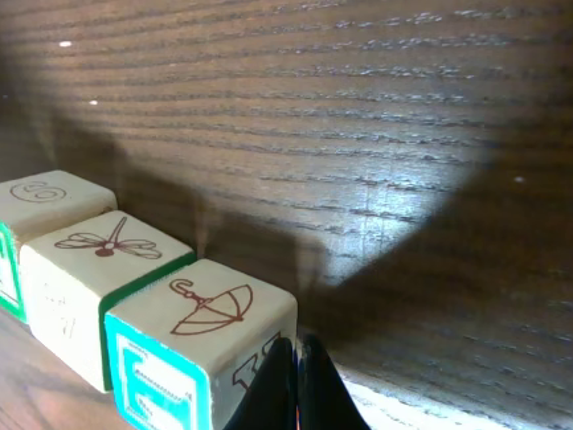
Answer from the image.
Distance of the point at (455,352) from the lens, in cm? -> approx. 8.0 cm
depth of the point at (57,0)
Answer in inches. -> approx. 4.5 in
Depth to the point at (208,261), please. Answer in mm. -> approx. 109 mm
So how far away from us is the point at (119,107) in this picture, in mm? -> approx. 113 mm
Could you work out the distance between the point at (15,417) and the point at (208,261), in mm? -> approx. 226 mm
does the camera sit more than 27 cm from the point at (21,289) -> nope
